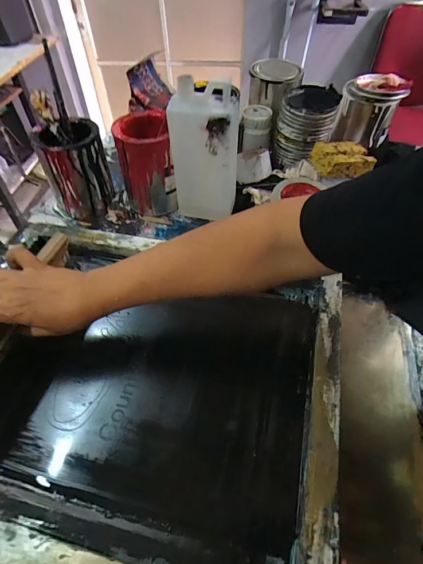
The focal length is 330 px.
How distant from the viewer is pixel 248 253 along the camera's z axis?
0.332 m

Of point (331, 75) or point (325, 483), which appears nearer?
point (325, 483)

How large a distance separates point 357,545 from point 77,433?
37.6 centimetres

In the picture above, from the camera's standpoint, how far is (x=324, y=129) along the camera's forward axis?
0.620 meters

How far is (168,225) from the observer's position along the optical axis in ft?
2.009

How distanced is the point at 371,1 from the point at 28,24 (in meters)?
1.624

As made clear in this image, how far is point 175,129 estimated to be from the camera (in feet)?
1.583

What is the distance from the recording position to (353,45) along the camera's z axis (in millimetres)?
1942

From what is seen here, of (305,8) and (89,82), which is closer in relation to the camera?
(305,8)

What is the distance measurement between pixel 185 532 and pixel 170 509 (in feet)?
0.080

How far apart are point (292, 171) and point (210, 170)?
0.599 ft

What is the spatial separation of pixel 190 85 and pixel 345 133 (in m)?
0.411

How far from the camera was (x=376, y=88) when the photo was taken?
0.624 meters

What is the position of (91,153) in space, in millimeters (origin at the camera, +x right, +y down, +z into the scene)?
(-200, -214, 554)

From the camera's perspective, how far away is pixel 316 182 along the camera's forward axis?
58.3 cm

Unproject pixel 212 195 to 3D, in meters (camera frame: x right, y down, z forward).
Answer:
(0.001, -0.147, 0.563)

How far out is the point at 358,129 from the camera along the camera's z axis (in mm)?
683

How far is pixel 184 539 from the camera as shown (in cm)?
31.5

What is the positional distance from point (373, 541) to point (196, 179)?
22.16 inches

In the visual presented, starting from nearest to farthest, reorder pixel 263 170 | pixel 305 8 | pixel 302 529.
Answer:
pixel 302 529, pixel 263 170, pixel 305 8

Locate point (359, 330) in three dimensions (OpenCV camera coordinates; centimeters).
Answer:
(21.5, 7.0, 48.6)

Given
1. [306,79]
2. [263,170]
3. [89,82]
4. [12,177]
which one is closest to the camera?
[263,170]

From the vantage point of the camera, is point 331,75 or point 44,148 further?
point 331,75
